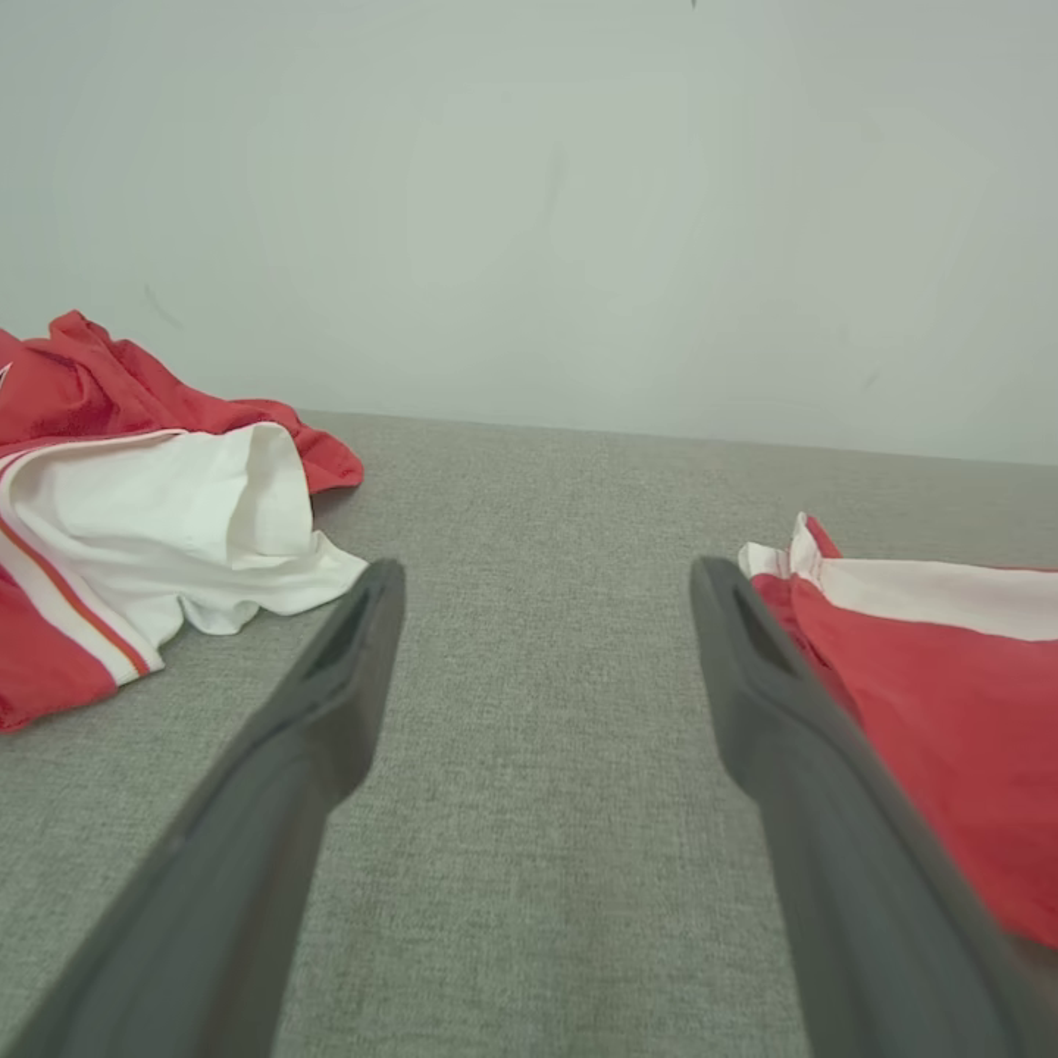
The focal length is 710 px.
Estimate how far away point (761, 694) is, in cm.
8.2
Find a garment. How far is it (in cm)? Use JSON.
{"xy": [25, 509], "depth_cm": 22.8}
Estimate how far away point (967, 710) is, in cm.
21.3
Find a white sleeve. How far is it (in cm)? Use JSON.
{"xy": [162, 512], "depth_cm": 23.2}
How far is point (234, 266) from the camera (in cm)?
55.3
